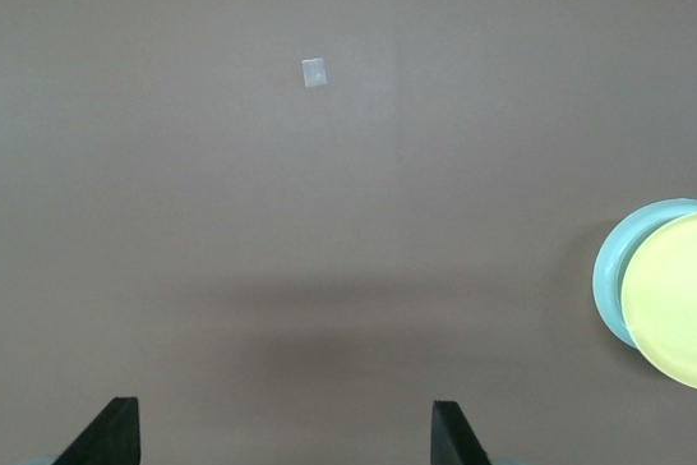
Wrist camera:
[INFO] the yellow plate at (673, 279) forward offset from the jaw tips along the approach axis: 11.4 inches
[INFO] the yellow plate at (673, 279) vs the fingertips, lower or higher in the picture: higher
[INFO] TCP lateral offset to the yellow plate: 13.3 inches right
